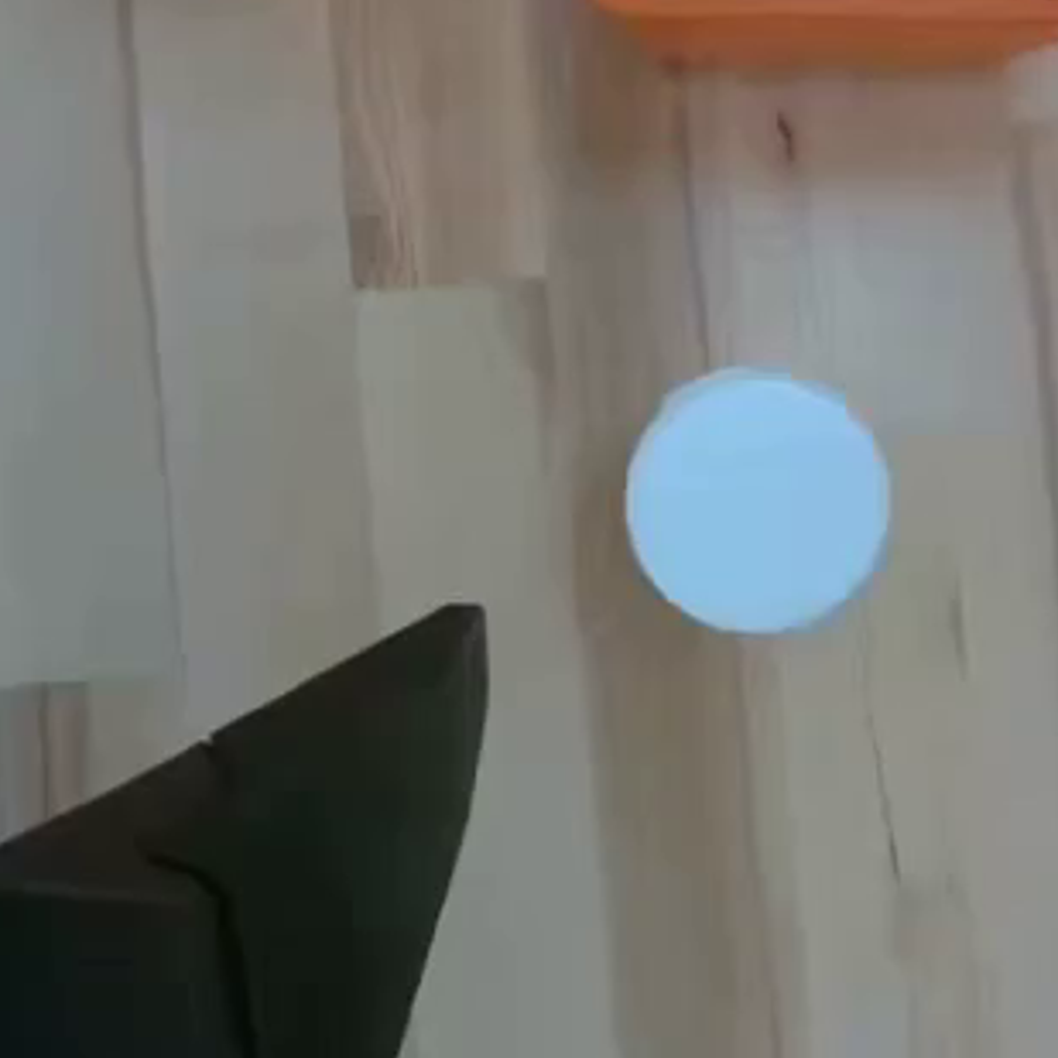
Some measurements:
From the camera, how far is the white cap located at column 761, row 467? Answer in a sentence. The white cap located at column 761, row 467 sits about 0.189 meters away.
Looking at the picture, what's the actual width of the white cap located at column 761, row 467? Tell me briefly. About 0.044 meters across.
